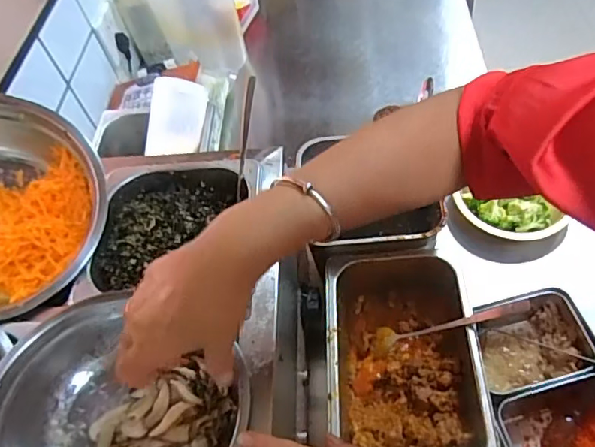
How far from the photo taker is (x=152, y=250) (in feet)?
1.727

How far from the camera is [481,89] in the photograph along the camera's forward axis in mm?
343

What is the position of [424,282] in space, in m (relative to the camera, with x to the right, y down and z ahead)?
(0.159, 0.073, 0.616)

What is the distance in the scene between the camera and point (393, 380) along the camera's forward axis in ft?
1.844

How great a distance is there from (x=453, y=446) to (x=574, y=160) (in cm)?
33.7

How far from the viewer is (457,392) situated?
0.539 metres

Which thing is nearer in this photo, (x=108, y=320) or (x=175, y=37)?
(x=108, y=320)

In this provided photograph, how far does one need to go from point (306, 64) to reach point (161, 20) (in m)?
0.279

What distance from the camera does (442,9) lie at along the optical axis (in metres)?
1.120

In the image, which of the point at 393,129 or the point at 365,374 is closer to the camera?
the point at 393,129

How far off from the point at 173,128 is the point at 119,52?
1.287ft

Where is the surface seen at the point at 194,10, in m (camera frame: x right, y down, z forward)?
(-0.182, -0.394, 1.016)

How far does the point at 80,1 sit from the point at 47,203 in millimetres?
561

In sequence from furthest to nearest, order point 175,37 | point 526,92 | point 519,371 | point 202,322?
point 175,37 → point 519,371 → point 202,322 → point 526,92

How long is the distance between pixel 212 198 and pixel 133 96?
48.0cm

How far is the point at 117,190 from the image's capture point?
1.830 feet

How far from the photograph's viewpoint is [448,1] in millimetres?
1134

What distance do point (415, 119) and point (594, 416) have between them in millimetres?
411

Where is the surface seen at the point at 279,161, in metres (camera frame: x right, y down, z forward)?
(-0.015, -0.065, 0.566)

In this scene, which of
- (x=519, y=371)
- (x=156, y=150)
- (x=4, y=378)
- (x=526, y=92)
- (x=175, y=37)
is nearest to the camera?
(x=526, y=92)

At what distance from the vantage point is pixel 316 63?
3.476 ft

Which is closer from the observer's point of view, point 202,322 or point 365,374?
point 202,322

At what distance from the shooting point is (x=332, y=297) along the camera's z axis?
58.4 cm
